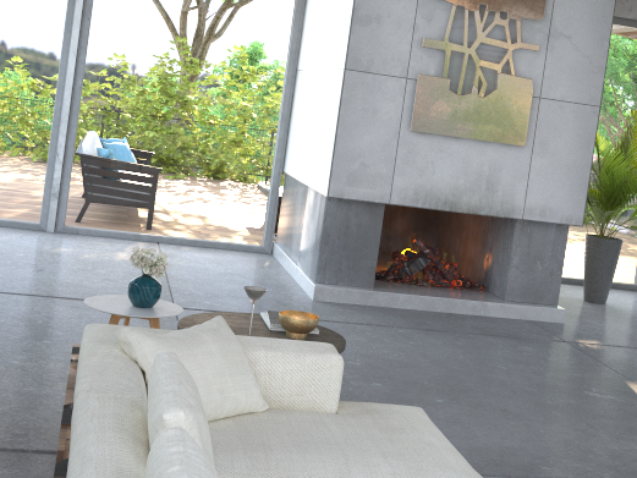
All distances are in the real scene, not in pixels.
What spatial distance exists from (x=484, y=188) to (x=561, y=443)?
325 centimetres

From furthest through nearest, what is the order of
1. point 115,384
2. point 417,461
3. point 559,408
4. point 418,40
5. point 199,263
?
point 199,263
point 418,40
point 559,408
point 417,461
point 115,384

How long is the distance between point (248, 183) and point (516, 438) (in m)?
5.26

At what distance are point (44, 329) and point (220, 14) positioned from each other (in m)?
4.42

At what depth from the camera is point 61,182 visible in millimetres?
9652

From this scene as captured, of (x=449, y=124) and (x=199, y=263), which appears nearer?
(x=449, y=124)

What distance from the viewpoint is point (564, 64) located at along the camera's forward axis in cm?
812

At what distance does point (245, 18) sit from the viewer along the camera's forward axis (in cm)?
976

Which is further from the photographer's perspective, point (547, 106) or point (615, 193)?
point (615, 193)

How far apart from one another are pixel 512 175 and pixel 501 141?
29 cm

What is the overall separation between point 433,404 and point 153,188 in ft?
16.0

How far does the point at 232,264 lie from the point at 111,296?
460 centimetres

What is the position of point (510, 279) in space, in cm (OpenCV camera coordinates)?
(150, 31, 844)

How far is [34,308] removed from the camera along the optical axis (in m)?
6.62

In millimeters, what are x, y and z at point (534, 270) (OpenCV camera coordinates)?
(1699, 250, 8469)

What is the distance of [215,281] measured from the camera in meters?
8.29

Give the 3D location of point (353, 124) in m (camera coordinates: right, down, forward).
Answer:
(0.26, -0.84, 7.90)

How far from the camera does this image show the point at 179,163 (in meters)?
9.85

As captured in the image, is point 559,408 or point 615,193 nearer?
point 559,408

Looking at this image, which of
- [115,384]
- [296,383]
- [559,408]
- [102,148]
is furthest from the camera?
[102,148]

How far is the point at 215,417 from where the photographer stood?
3.80 m

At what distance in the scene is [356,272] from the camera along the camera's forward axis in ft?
26.9

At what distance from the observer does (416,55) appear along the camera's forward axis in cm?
791
